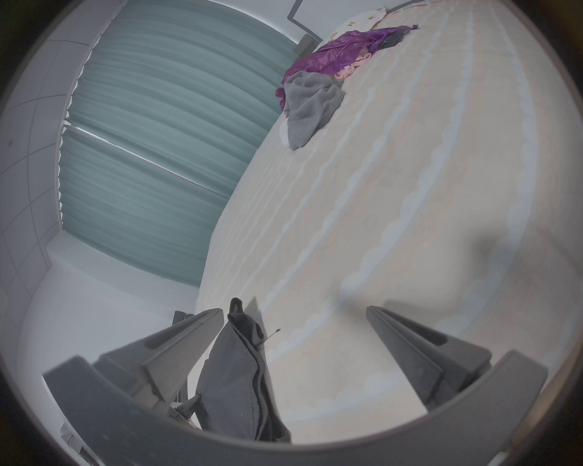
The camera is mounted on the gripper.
the point at (182, 161) to the point at (307, 104) depth separation:
38.5 inches.
est. distance the point at (307, 104) to the point at (380, 262):
13.2 inches.
the point at (393, 201) to the point at (374, 212) straight line:
0.8 inches.
closest between the point at (185, 277) and the point at (380, 262):
The point at (380, 262).
viewer distance to the point at (303, 325):
6.0 inches.
